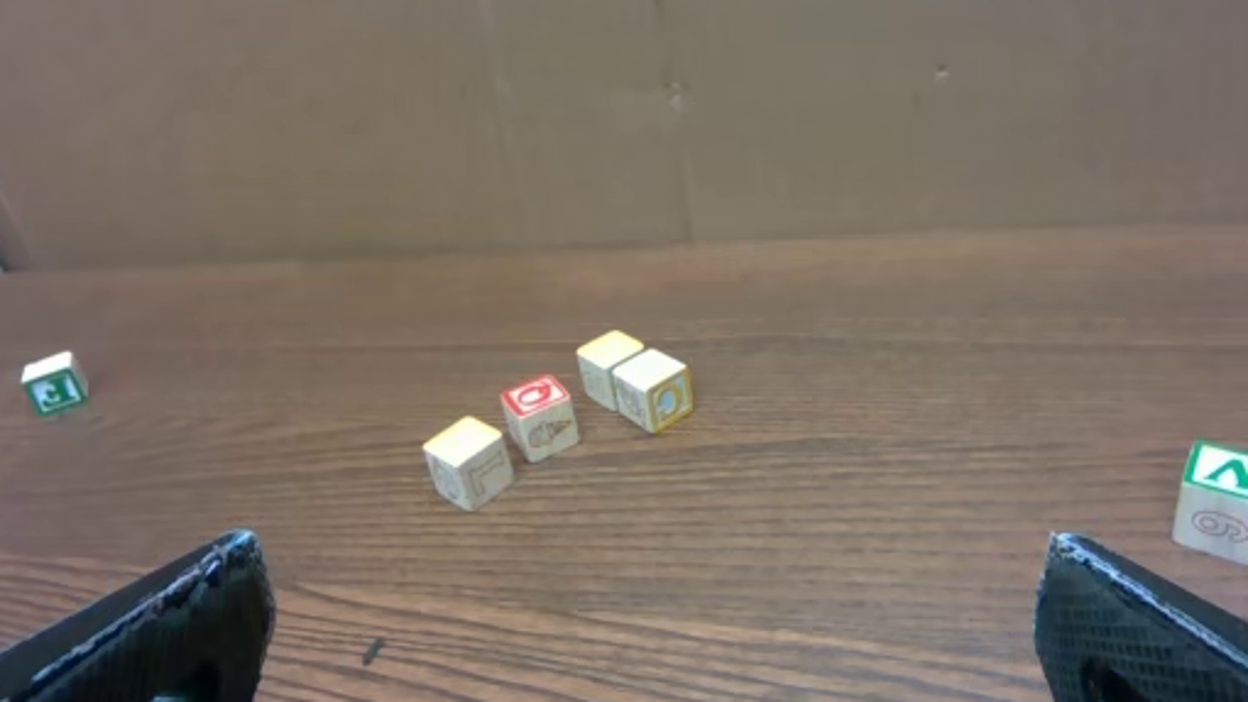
**Poking the white-and-green cube at <55, 385> so it moves away from the image's vertical centre line: right or left side?
[A] right [B] left**
A

**Along the camera's left-right direction, which way would the red-faced cube at <539, 409> have to move to get closer to the white-and-green cube at <55, 385>: left or right?
[A] left [B] right**
A

**Moving the small wooden block at <1234, 483> the least distance sideways to touch a side border, which border, left or right, would it touch?
[A] right [B] left**
A

**In standard image coordinates, is the x value of the small wooden block at <1234, 483> less than half the image width?
[A] yes [B] no**
B

